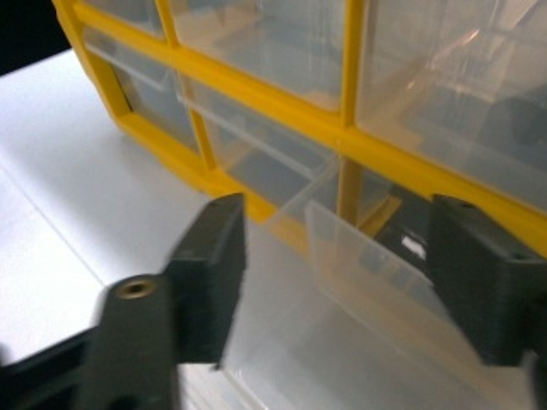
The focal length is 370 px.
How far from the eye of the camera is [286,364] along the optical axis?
0.693ft

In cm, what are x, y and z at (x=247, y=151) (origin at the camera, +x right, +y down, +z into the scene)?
(-1.6, -3.4, 24.0)

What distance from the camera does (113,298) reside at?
0.213 ft

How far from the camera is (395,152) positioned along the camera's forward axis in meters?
0.140

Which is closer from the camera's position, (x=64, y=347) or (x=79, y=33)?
(x=64, y=347)

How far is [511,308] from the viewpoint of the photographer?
6.8cm

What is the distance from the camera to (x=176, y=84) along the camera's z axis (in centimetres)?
22.5

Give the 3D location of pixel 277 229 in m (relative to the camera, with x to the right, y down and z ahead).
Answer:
(0.002, 0.010, 0.158)

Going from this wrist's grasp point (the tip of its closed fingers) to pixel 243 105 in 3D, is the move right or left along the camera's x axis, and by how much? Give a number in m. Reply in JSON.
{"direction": "left", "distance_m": 0.033}

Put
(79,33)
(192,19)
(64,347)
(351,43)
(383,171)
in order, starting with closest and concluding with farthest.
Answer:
(64,347) < (351,43) < (383,171) < (192,19) < (79,33)

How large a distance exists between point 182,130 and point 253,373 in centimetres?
18.6

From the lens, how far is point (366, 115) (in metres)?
0.142

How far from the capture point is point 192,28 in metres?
0.196

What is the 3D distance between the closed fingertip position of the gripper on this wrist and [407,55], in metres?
0.062

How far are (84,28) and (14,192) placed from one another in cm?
15.0

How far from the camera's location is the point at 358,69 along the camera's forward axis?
132mm

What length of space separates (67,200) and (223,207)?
10.63 inches

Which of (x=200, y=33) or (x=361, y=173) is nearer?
(x=361, y=173)

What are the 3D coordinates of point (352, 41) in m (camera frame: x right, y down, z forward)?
(0.027, -0.056, 0.124)

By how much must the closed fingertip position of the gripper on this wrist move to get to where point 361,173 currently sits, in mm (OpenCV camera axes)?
(22, -21, 56)

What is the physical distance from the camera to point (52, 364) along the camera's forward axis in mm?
64

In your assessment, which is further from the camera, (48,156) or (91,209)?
(48,156)

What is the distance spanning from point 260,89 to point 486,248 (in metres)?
0.134

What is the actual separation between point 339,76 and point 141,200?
0.216 metres

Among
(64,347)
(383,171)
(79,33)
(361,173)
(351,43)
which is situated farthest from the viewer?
(79,33)

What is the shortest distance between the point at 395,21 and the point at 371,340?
0.172 m

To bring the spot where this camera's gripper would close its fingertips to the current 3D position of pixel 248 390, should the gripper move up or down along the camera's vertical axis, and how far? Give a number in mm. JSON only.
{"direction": "down", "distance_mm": 95}
